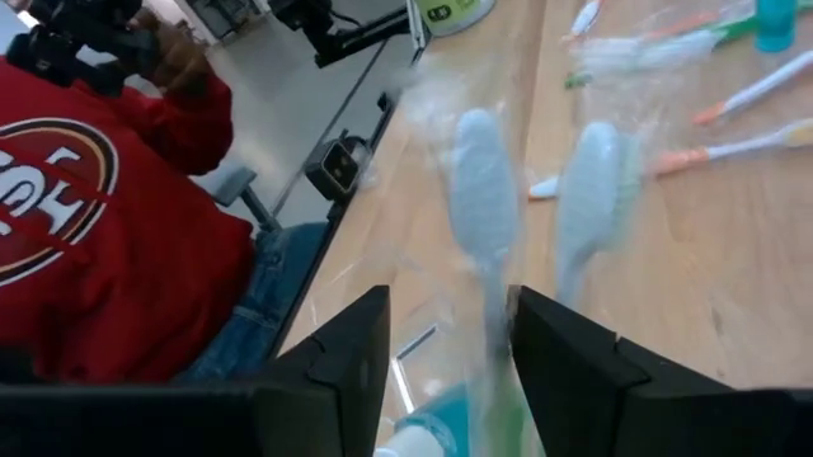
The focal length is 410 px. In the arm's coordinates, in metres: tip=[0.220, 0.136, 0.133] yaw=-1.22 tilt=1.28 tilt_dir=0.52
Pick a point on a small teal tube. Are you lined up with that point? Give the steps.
Small teal tube: pixel (775, 39)
Going straight down, the gripper lands: below the picture
Error right in the picture ≈ 0.211 m
Error up in the picture ≈ 0.225 m
Picture right, in the arm's axes = (cos(yaw), sin(yaw)) = (cos(-1.22), sin(-1.22)) = (0.344, -0.939)
Picture up, in the arm's axes = (-sin(yaw), cos(yaw)) = (0.939, 0.344)
Move = error right × picture right + error up × picture up = 0.211 × (0.344, -0.939) + 0.225 × (0.939, 0.344) = (0.284, -0.121) m
Target = tip + move = (0.220, 0.136) + (0.284, -0.121) = (0.504, 0.015) m
Distance to move = √(0.284² + (-0.121)²) = 0.309 m
Lined up (within 0.02 m)? 0.309 ≥ 0.02, so no
